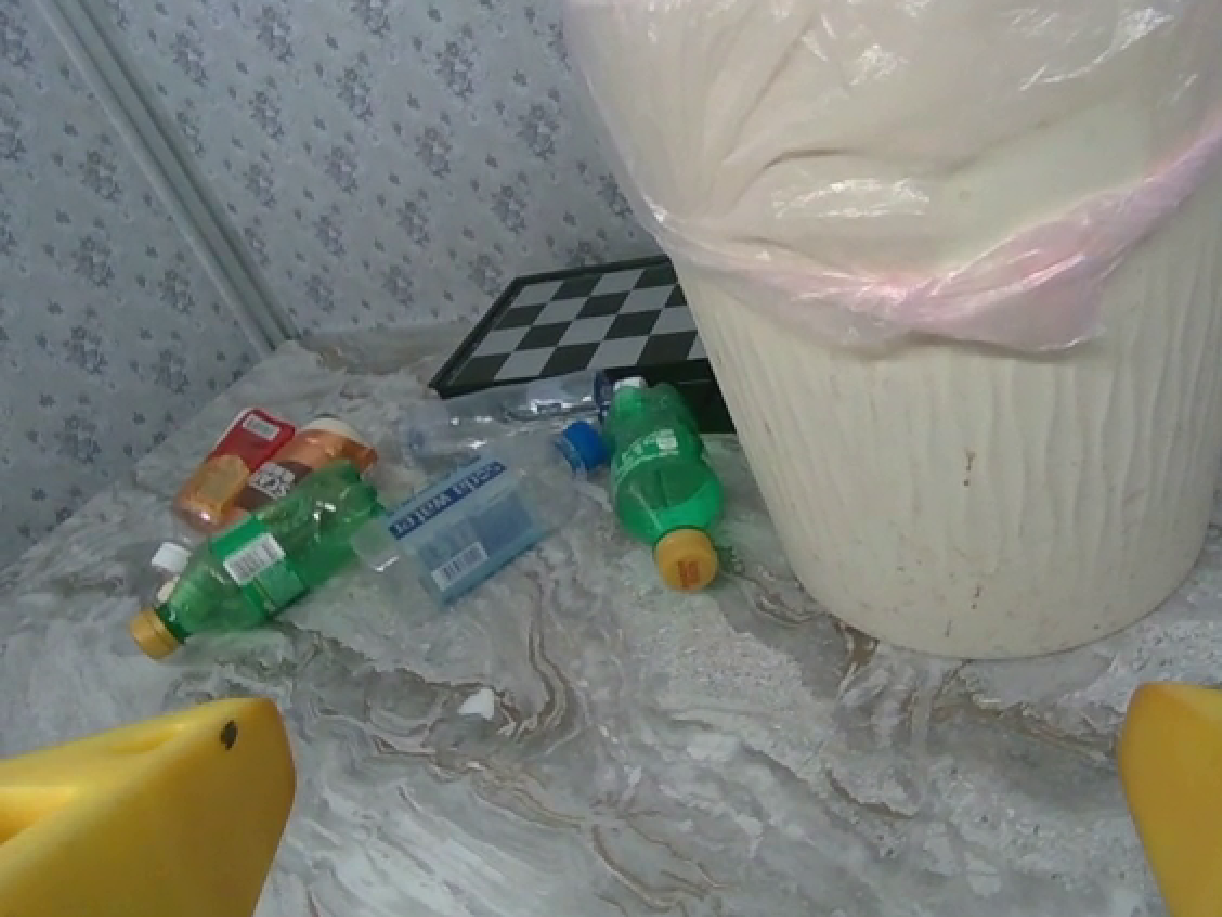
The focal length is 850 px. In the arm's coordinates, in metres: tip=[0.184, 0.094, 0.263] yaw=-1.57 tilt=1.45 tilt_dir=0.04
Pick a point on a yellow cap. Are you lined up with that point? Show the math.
Yellow cap: at (687, 560)
Going straight down, the gripper lands: below the picture
Gap right in the picture ≈ -0.065 m
Gap up in the picture ≈ 0.264 m
Picture right, in the arm's axes = (cos(yaw), sin(yaw)) = (cos(-1.57), sin(-1.57)) = (0.001, -1.000)
Picture up, in the arm's axes = (-sin(yaw), cos(yaw)) = (1.000, 0.001)
Move = gap right × picture right + gap up × picture up = -0.065 × (0.001, -1.000) + 0.264 × (1.000, 0.001) = (0.264, 0.065) m
Goal = tip + move = (0.184, 0.094) + (0.264, 0.065) = (0.448, 0.159) m
Length of the move = √(0.264² + 0.065²) = 0.272 m
Lined up (within 0.02 m)? 0.272 ≥ 0.02, so no
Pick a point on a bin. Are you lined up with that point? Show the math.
Bin: at (976, 456)
Going straight down, the gripper lands: below the picture
Gap right in the picture ≈ 0.069 m
Gap up in the picture ≈ 0.188 m
Picture right, in the arm's axes = (cos(yaw), sin(yaw)) = (cos(-1.57), sin(-1.57)) = (0.001, -1.000)
Picture up, in the arm's axes = (-sin(yaw), cos(yaw)) = (1.000, 0.001)
Move = gap right × picture right + gap up × picture up = 0.069 × (0.001, -1.000) + 0.188 × (1.000, 0.001) = (0.188, -0.069) m
Goal = tip + move = (0.184, 0.094) + (0.188, -0.069) = (0.372, 0.025) m
Length of the move = √(0.188² + (-0.069)²) = 0.200 m
Lined up (within 0.02 m)? 0.200 ≥ 0.02, so no
